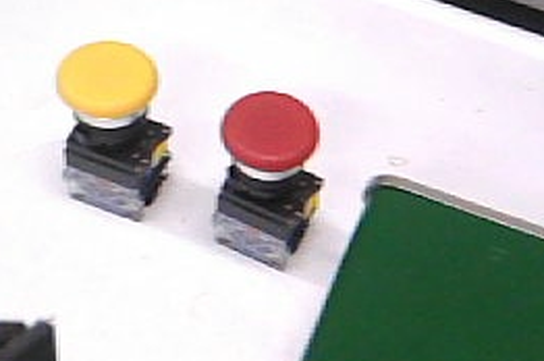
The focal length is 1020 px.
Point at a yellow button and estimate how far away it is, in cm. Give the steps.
Location: (109, 77)
Edges: (57, 80), (156, 80)
Apparent span = 156 - 57 = 99 px
Actual span ≈ 3.7 cm
Depth = focal length * actual span / apparent span = 1020 * 3.7 / 99 = 38.1 cm
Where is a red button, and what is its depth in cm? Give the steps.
Location: (270, 129)
Edges: (223, 131), (318, 131)
Apparent span = 318 - 223 = 95 px
Actual span ≈ 3.6 cm
Depth = focal length * actual span / apparent span = 1020 * 3.6 / 95 = 38.7 cm
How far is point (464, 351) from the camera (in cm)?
35.1
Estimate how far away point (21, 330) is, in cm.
9.5
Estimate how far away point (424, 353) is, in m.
0.348
